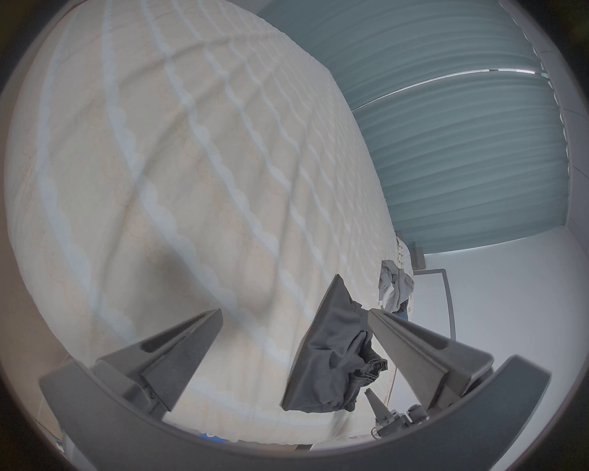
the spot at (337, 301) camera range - 10.5in.
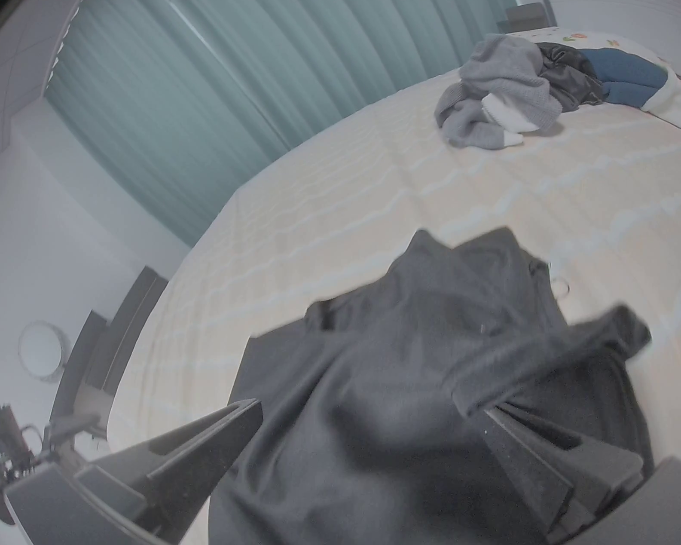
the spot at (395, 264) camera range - 7.0in.
